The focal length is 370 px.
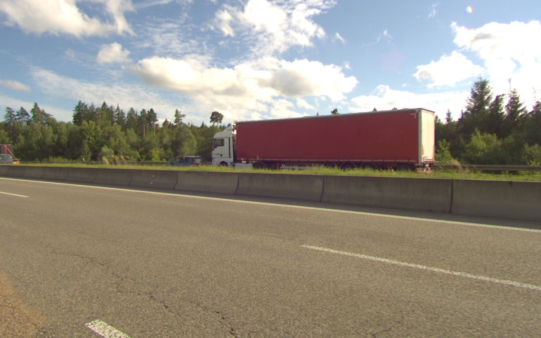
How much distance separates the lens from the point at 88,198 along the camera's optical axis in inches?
504

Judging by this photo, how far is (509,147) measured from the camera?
190ft

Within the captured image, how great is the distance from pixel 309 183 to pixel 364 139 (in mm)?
11937

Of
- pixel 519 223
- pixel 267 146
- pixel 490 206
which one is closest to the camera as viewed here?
pixel 519 223

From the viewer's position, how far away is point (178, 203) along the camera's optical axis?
1147cm

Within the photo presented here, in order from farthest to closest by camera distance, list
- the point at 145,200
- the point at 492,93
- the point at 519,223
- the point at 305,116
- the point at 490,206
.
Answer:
1. the point at 492,93
2. the point at 305,116
3. the point at 145,200
4. the point at 490,206
5. the point at 519,223

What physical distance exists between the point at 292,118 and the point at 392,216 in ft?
57.3

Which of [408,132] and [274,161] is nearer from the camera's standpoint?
[408,132]

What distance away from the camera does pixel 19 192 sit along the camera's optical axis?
1531 cm

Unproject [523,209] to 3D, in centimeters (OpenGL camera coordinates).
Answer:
(539, -83, -845)

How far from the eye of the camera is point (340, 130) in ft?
77.0

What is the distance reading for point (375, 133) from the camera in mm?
22179

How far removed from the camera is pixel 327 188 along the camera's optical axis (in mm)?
11363

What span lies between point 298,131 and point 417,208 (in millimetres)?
16134

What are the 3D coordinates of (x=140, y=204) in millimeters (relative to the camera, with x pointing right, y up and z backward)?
(-4030, -1050, -11351)

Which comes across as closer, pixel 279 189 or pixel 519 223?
pixel 519 223

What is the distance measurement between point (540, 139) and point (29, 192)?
61140 mm

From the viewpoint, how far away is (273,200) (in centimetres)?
1185

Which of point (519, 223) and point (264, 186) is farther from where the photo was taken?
point (264, 186)

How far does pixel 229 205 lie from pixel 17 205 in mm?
6656

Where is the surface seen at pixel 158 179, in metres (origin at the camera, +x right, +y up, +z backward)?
(-4.99, -0.47, -16.41)

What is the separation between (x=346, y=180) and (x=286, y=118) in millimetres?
15433

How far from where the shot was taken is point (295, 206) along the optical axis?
34.7 feet
